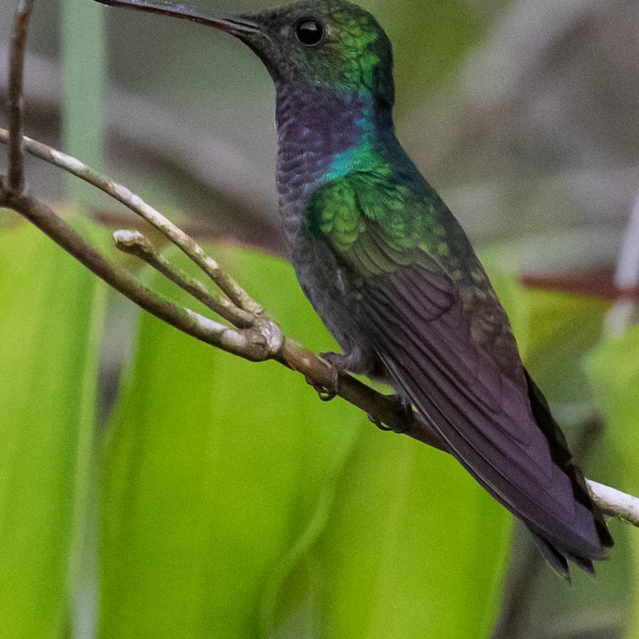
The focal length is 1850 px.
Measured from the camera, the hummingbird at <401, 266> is 19.0 cm away.
